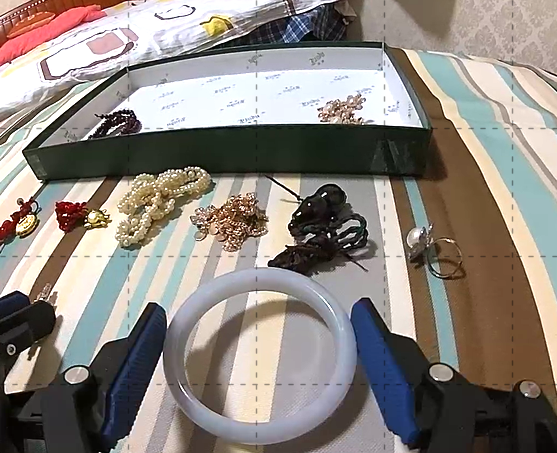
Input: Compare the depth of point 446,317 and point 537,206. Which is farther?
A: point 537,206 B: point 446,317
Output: A
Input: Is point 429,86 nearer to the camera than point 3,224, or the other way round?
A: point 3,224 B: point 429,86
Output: A
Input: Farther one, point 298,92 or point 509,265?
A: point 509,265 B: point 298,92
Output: B
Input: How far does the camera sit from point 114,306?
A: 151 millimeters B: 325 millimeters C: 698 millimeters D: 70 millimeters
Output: A
